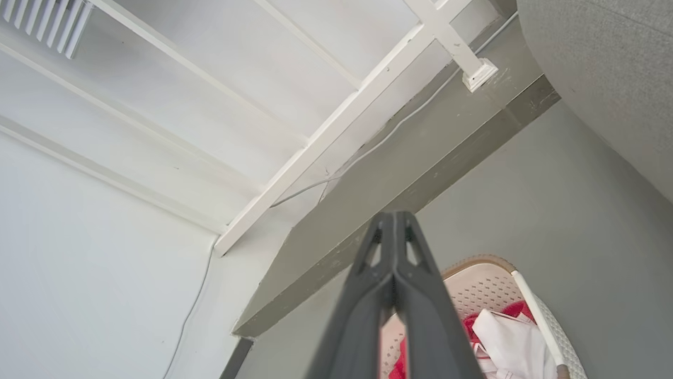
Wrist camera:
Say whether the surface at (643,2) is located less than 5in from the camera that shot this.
no
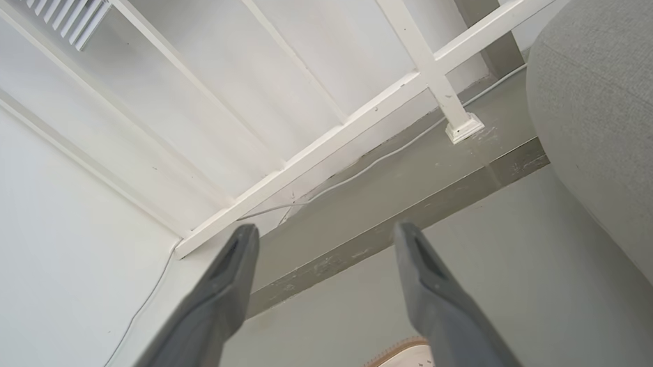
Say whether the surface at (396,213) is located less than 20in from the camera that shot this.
no
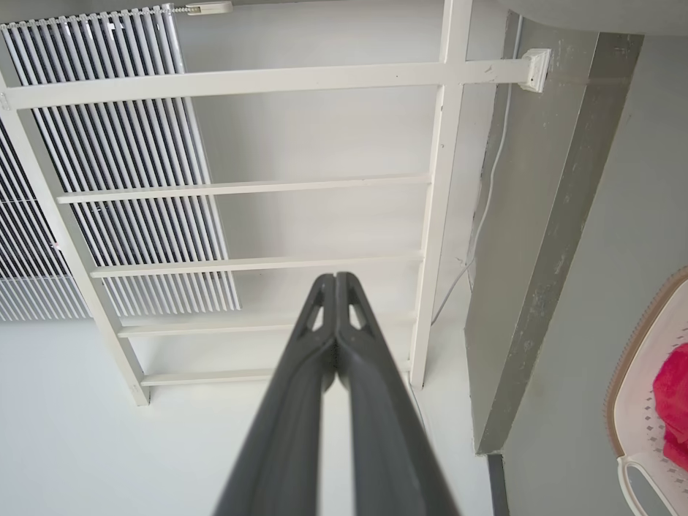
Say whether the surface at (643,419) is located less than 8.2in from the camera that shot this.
no
